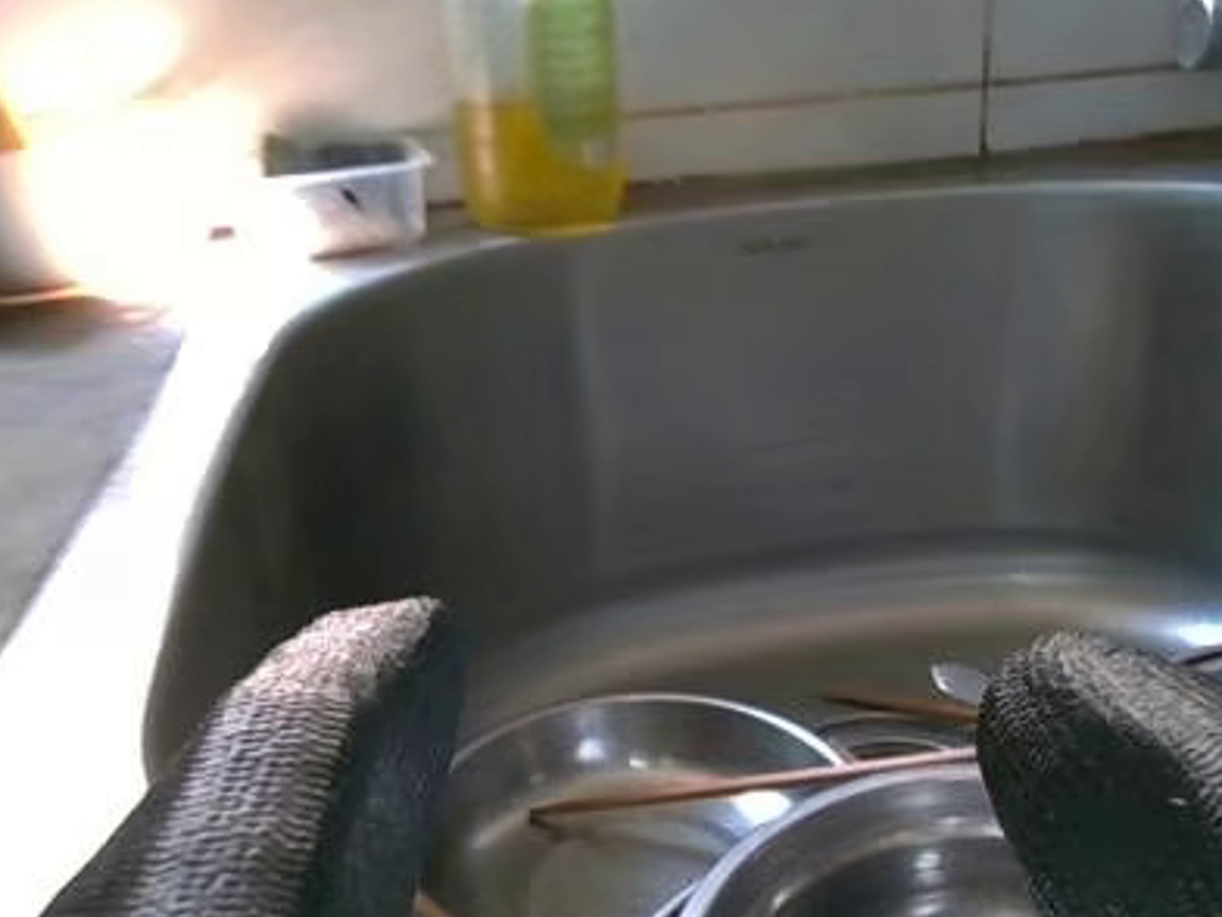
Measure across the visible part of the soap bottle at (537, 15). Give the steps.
True size ~ 6.6 cm
Edge pixels: (450, 21), (611, 11)
Apparent size = sqrt((611 - 450)**2 + (21 - 11)**2) = 161 px
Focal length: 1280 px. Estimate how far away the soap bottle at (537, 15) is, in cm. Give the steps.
Depth = focal length * true size / apparent size = 1280 * 6.6 / 161 = 52.5 cm
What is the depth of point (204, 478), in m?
0.30
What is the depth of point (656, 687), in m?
0.56
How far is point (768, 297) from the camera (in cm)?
56.6
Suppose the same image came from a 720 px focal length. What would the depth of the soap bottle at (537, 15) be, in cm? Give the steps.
Depth = focal length * true size / apparent size = 720 * 6.6 / 161 = 29.5 cm
